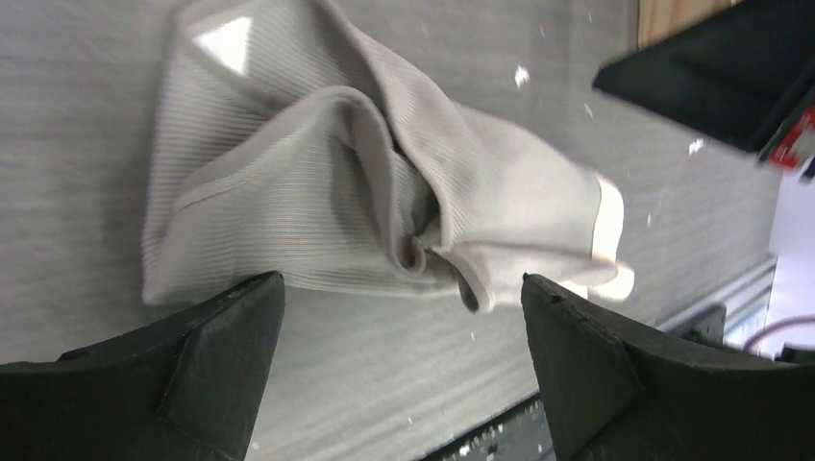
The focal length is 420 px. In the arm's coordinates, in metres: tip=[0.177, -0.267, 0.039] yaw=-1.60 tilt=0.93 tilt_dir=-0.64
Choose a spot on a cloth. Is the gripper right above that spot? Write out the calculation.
Cloth: at (334, 180)
Where the gripper would land: (370, 271)
Gap right in the image ≈ -0.015 m
Gap up in the image ≈ 0.037 m
Image right, in the arm's axes = (cos(yaw), sin(yaw)) = (cos(-1.60), sin(-1.60)) = (-0.029, -1.000)
Image up, in the arm's axes = (-sin(yaw), cos(yaw)) = (1.000, -0.029)
Move = gap right * image right + gap up * image up = -0.015 * (-0.029, -1.000) + 0.037 * (1.000, -0.029) = (0.037, 0.014) m
Target = tip + move = (0.177, -0.267) + (0.037, 0.014) = (0.214, -0.253) m
Length of the move = sqrt(0.037^2 + 0.014^2) = 0.040 m
Lined up (within 0.02 m)? 0.040 >= 0.02, so no
